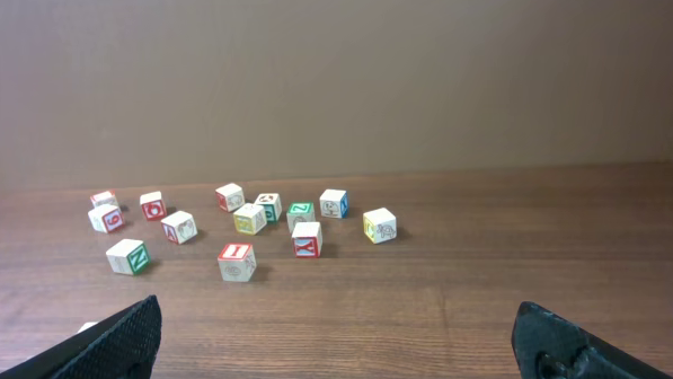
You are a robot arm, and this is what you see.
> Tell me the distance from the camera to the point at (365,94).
57.9 cm
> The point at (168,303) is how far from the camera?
37.9 cm
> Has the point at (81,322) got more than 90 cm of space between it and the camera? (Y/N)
N
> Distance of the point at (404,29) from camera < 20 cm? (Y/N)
N
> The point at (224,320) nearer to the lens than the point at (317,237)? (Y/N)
Y
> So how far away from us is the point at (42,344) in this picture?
34.5 cm
